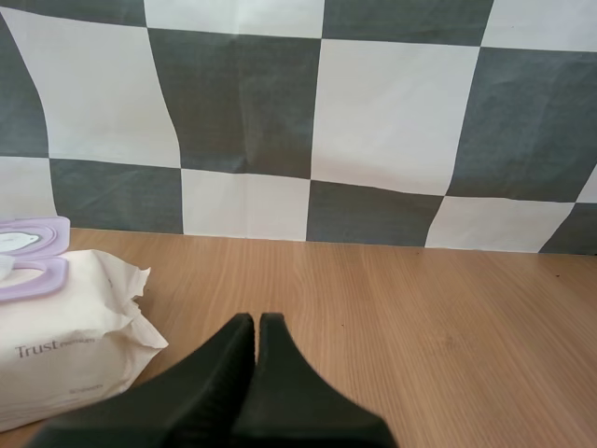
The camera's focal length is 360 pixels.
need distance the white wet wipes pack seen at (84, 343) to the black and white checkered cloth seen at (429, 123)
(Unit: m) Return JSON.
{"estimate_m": 0.359}
